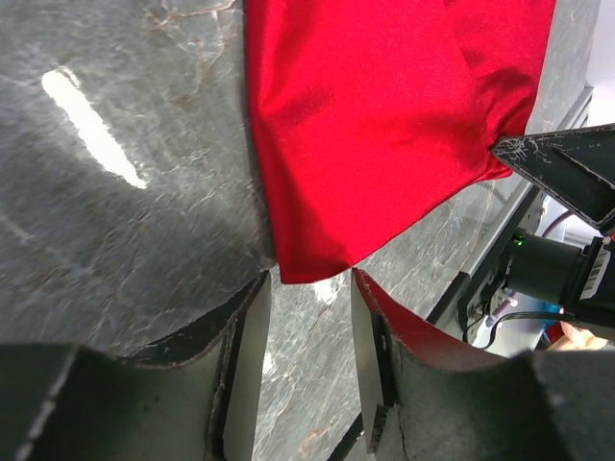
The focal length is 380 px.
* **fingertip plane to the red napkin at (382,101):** 7.4 cm.
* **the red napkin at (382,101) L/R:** Right.
